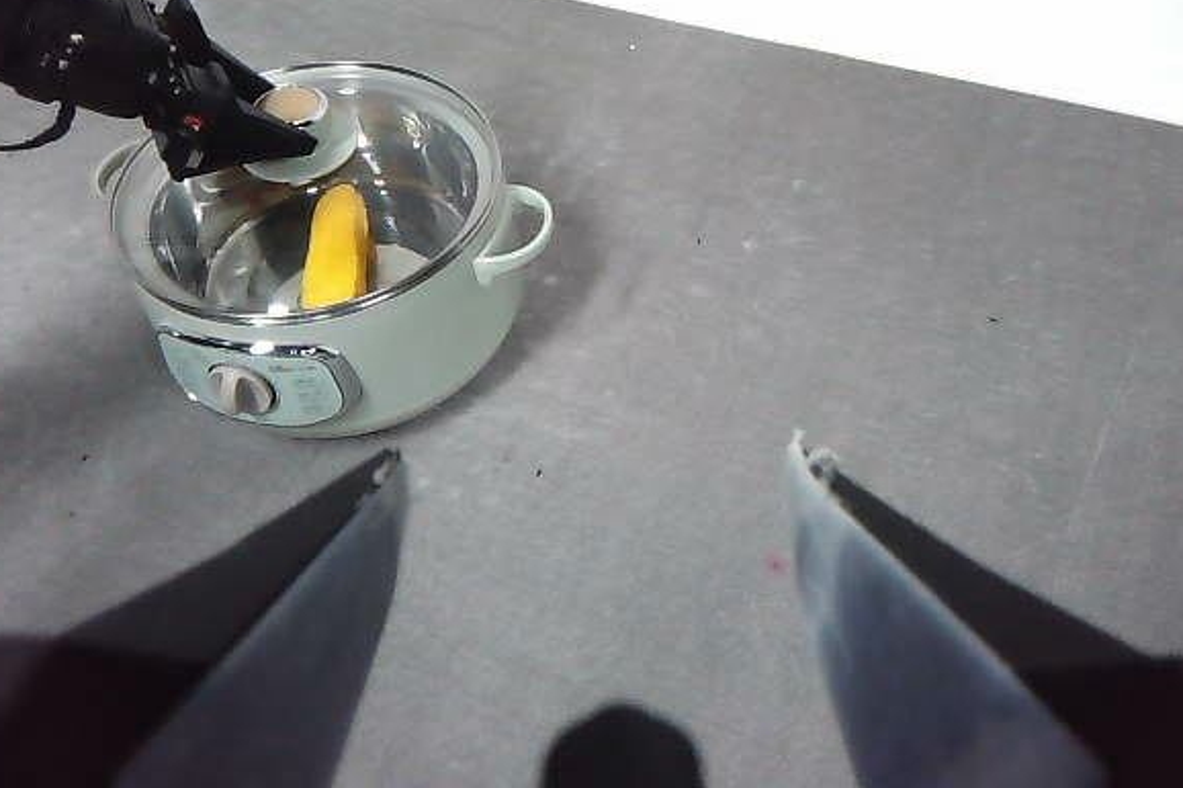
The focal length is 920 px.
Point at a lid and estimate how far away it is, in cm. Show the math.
Position in the image: (213, 244)
Edge pixels: (140, 284), (476, 109)
Span in the image = √((476 - 140)² + (284 - 109)²) = 379 px
Real span ≈ 23.3 cm
Distance from the camera = focal length · real span / span in the image = 920 · 23.3 / 379 = 56.6 cm
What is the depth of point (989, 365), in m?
0.64
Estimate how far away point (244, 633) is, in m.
0.08
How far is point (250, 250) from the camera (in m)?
0.65
